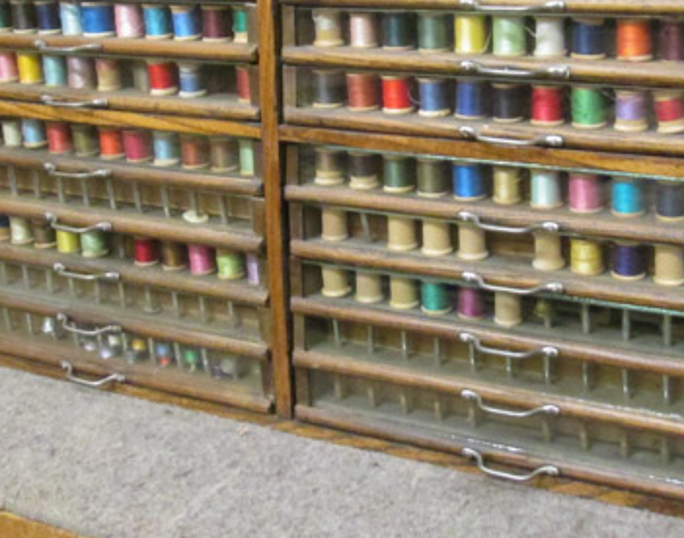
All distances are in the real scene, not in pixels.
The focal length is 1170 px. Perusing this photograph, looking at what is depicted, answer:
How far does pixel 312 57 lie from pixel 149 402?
42 cm

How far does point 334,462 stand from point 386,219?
23 centimetres

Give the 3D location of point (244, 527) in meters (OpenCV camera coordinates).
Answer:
(-0.08, 0.21, 1.00)

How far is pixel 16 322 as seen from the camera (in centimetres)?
137

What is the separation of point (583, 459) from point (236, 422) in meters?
0.36

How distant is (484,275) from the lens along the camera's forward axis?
103cm

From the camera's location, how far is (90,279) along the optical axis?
129 centimetres

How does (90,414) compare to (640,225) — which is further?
(90,414)

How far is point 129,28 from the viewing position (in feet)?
3.89

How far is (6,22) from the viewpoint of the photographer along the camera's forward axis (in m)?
1.28

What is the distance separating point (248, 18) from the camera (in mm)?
1094

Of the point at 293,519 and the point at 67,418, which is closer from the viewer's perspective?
the point at 293,519

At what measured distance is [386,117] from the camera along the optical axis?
1044mm

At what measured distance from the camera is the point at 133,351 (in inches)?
50.4

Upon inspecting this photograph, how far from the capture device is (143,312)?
1.27m

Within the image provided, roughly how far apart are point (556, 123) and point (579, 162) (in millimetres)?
42

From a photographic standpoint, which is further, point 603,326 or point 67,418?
point 67,418

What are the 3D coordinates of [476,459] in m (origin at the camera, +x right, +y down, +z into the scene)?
(0.12, 0.17, 1.07)

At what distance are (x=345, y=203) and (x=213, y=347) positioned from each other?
226 millimetres

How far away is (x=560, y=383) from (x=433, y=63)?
31cm

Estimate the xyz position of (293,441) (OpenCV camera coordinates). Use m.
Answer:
(-0.05, 0.17, 1.15)
